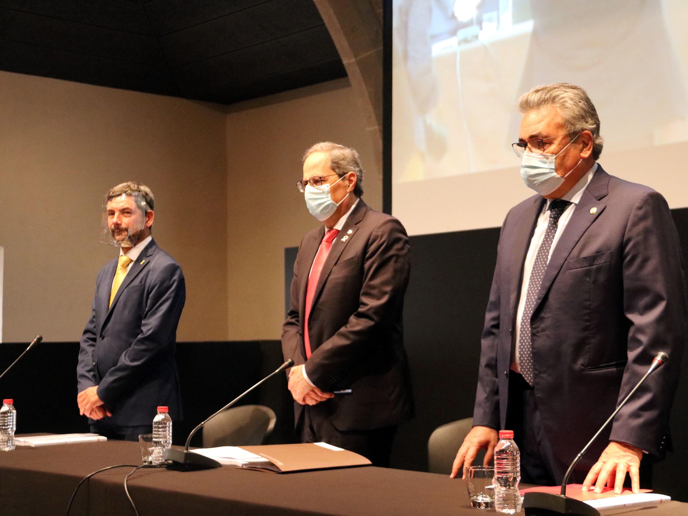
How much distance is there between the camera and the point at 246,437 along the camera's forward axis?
121 inches

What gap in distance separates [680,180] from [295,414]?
1.87 meters

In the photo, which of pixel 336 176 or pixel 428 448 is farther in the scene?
pixel 336 176

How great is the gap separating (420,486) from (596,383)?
19.5 inches

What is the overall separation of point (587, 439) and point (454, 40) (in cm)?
289

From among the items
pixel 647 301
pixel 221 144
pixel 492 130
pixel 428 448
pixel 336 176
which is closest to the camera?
pixel 647 301

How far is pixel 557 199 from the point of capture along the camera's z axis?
2.16 m

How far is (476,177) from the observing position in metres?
4.25

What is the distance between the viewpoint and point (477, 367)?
4.45m

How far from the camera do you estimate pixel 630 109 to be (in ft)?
12.1

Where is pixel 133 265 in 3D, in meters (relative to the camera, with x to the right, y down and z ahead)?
(-0.84, 0.03, 3.43)

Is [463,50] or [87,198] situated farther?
[87,198]

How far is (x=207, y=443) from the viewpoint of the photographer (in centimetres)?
313

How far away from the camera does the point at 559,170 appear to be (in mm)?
2108

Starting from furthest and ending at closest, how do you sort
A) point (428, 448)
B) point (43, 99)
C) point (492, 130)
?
1. point (43, 99)
2. point (492, 130)
3. point (428, 448)

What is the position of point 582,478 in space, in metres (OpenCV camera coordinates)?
(0.55, 0.51, 1.98)

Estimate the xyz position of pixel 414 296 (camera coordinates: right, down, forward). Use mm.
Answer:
(388, 213, 4724)

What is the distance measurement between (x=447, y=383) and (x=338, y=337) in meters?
2.05

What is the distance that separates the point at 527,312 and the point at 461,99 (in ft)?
7.98

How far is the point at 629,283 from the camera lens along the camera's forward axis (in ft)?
6.32

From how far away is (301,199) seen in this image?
7620 mm

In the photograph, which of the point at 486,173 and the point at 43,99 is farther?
the point at 43,99

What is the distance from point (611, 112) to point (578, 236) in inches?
75.8
